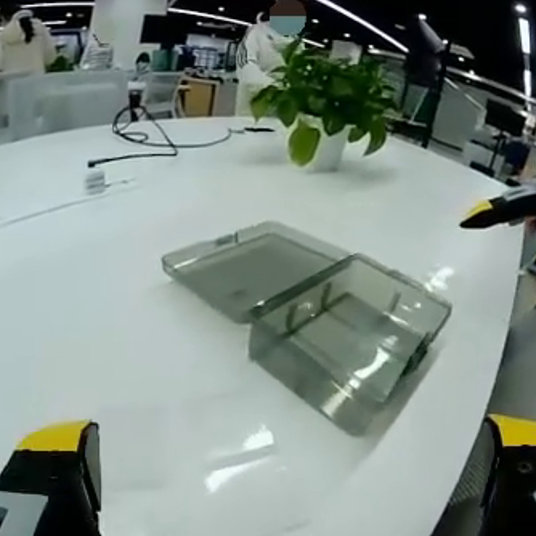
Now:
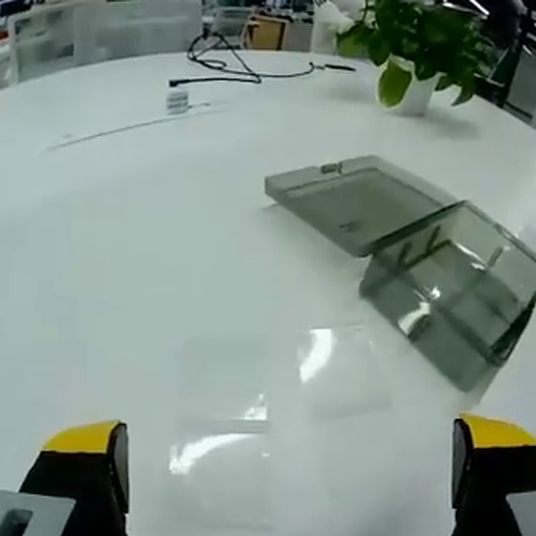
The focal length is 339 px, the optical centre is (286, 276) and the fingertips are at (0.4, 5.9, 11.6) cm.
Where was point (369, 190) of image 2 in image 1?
[267, 254]
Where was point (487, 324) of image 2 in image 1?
[381, 370]
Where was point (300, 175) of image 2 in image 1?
[195, 250]
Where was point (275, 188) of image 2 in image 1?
[170, 265]
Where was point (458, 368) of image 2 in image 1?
[352, 415]
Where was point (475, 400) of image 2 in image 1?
[372, 445]
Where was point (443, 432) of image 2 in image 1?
[337, 477]
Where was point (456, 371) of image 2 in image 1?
[351, 419]
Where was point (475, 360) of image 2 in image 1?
[371, 406]
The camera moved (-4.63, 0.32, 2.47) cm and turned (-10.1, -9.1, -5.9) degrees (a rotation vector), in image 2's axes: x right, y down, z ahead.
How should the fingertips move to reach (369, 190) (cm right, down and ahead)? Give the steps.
Match in image 1: (267, 254)
Lens distortion: too large to triangulate
Depth: about 32.4 cm
Right of the camera: about 8.3 cm
Down from the camera: about -8.6 cm
Offset = (right, down, depth) - fingertips = (8.3, -8.6, 32.4) - (0.4, 5.9, 11.6) = (7.9, -14.5, 20.8) cm
Would the fingertips close on that exact spot? no
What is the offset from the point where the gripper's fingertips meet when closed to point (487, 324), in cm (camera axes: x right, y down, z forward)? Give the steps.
Match in image 1: (381, 370)
Lens distortion: too large to triangulate
Depth: about 25.1 cm
Right of the camera: about 17.1 cm
Down from the camera: about 4.1 cm
Offset = (right, down, depth) - fingertips = (17.1, 4.1, 25.1) - (0.4, 5.9, 11.6) = (16.7, -1.8, 13.5) cm
Would the fingertips close on that exact spot? no
